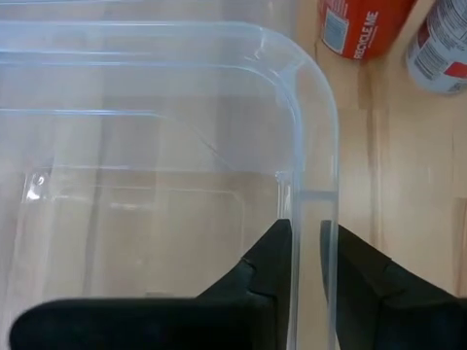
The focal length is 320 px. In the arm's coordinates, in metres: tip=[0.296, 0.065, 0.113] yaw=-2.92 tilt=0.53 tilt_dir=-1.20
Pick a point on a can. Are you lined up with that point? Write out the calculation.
Can: at (363, 23)
Spot straight below the gripper: (307, 233)
Error right in the image ≈ 0.037 m
Error up in the image ≈ 0.128 m
Image right, in the arm's axes = (cos(yaw), sin(yaw)) = (cos(-2.92), sin(-2.92)) = (-0.976, -0.220)
Image up, in the arm's axes = (-sin(yaw), cos(yaw)) = (0.220, -0.976)
Move = error right × image right + error up × image up = 0.037 × (-0.976, -0.220) + 0.128 × (0.220, -0.976) = (-0.008, -0.133) m
New position = tip + move = (0.296, 0.065) + (-0.008, -0.133) = (0.288, -0.068) m
Length of the move = √((-0.008)² + (-0.133)²) = 0.133 m
Lined up (within 0.02 m)? 0.133 ≥ 0.02, so no
